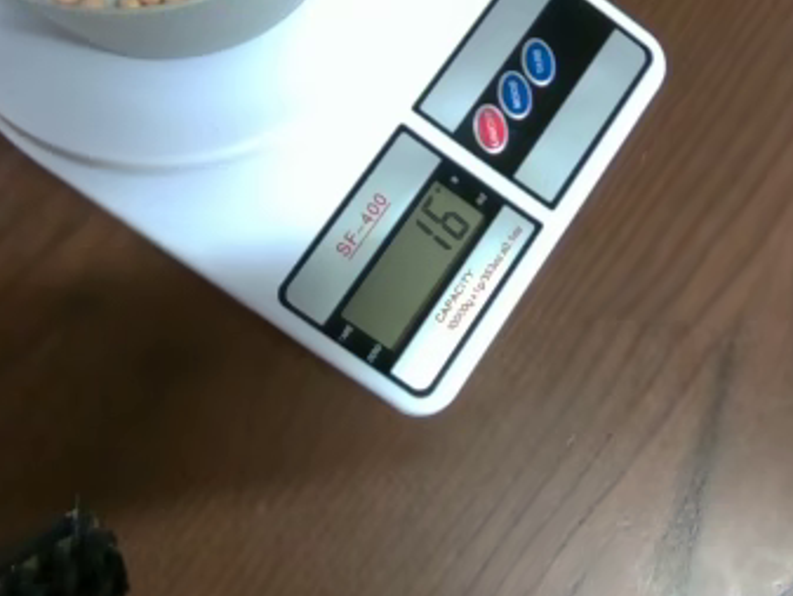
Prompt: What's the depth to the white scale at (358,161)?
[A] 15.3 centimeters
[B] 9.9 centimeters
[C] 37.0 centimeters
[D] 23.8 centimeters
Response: [D] 23.8 centimeters

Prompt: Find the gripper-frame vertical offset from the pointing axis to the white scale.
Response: 0.4 centimeters up

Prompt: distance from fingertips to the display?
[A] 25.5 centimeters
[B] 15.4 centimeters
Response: [B] 15.4 centimeters

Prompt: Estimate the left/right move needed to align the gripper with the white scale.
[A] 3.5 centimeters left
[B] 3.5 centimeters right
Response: [A] 3.5 centimeters left

